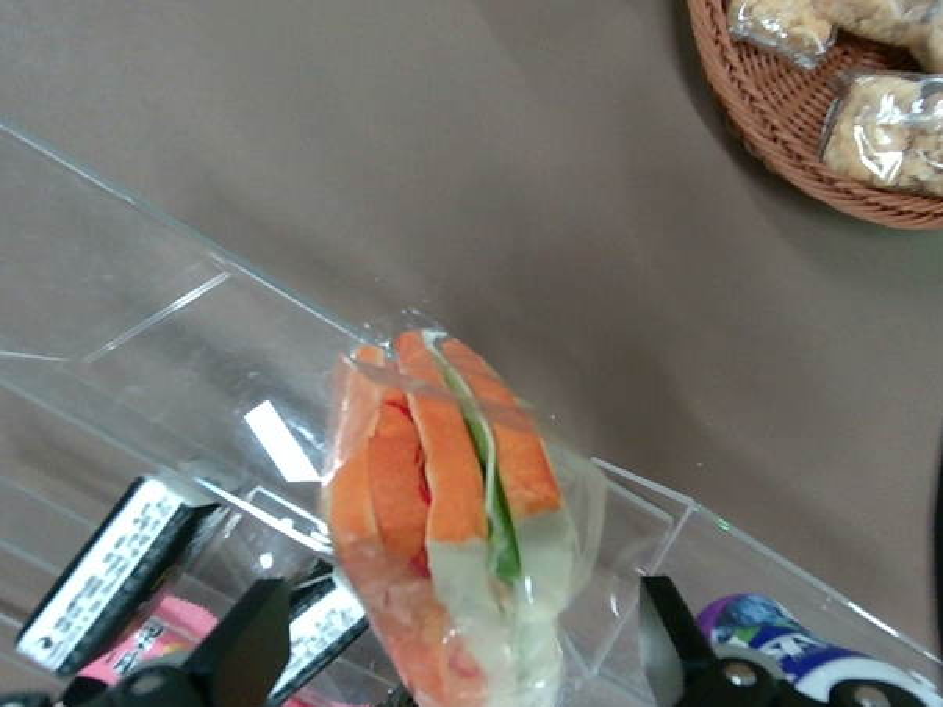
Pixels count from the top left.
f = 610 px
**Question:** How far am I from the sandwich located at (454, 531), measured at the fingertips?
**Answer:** approximately 4.0 centimeters

